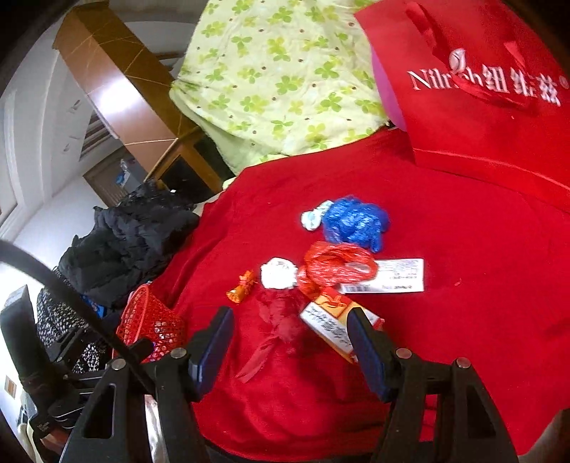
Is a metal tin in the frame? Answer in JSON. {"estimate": false}
